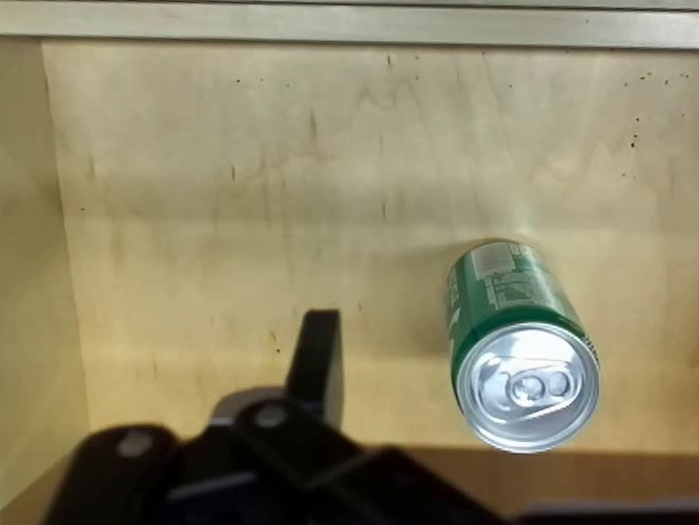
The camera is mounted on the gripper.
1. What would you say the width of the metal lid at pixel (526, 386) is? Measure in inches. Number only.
2.1
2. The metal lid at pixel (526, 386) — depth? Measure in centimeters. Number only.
28.6
